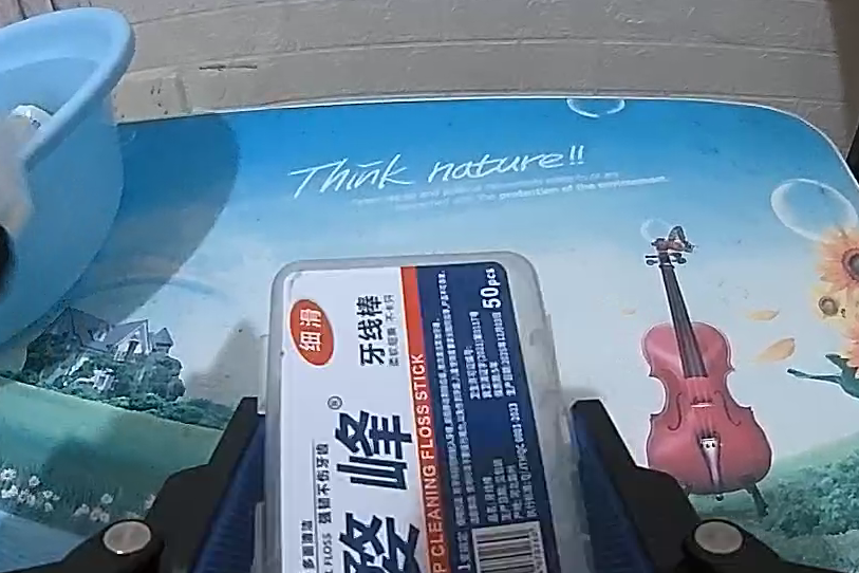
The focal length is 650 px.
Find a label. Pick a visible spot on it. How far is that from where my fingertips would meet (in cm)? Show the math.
Where the fingertips would meet: at (424, 421), depth ≈ 12.9 cm
Label: at (414, 478), depth ≈ 9.9 cm
Ahead = object depth − fingertip depth = 9.9 − 12.9 = -3.0 cm
Right of the fingertips ≈ -0.2 cm
Down from the fingertips ≈ 0.1 cm
Distance = √(ahead² + right² + down²) = √((-3.0)² + (-0.2)² + 0.1²) = 3.0 cm
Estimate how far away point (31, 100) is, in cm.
36.0
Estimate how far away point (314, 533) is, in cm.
9.3
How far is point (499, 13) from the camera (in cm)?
76.4
